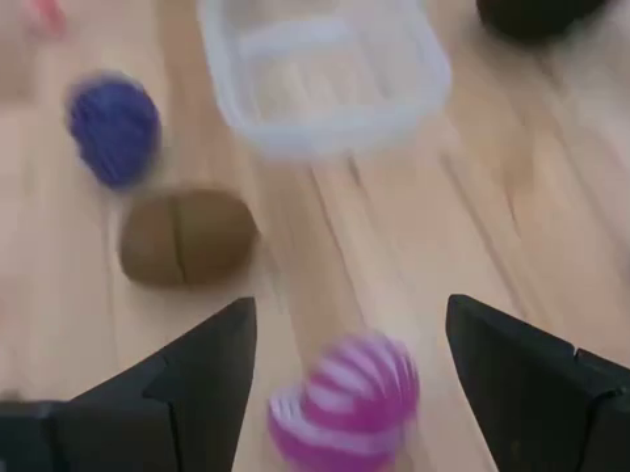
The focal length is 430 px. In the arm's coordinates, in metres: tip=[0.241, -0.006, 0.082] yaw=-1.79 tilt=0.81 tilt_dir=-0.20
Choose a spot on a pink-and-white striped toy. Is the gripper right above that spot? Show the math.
Pink-and-white striped toy: pixel (339, 418)
Where the gripper would land: (340, 361)
Error right in the picture ≈ -0.001 m
Error up in the picture ≈ -0.022 m
Picture right, in the arm's axes = (cos(yaw), sin(yaw)) = (cos(-1.79), sin(-1.79)) = (-0.217, -0.976)
Picture up, in the arm's axes = (-sin(yaw), cos(yaw)) = (0.976, -0.217)
Move = error right · picture right + error up · picture up = -0.001 · (-0.217, -0.976) + (-0.022) · (0.976, -0.217) = (-0.021, 0.006) m
Goal = tip + move = (0.241, -0.006) + (-0.021, 0.006) = (0.220, 0.000) m
Distance to move = √((-0.021)² + 0.006²) = 0.022 m
Lined up (within 0.02 m)? 0.022 ≥ 0.02, so no
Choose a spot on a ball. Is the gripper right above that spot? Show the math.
Ball: pixel (114, 116)
Where the gripper would land: (340, 361)
Error right in the picture ≈ -0.119 m
Error up in the picture ≈ 0.128 m
Picture right, in the arm's axes = (cos(yaw), sin(yaw)) = (cos(-1.79), sin(-1.79)) = (-0.217, -0.976)
Picture up, in the arm's axes = (-sin(yaw), cos(yaw)) = (0.976, -0.217)
Move = error right · picture right + error up · picture up = -0.119 · (-0.217, -0.976) + 0.128 · (0.976, -0.217) = (0.151, 0.088) m
Goal = tip + move = (0.241, -0.006) + (0.151, 0.088) = (0.392, 0.082) m
Distance to move = √(0.151² + 0.088²) = 0.175 m
Lined up (within 0.02 m)? 0.175 ≥ 0.02, so no
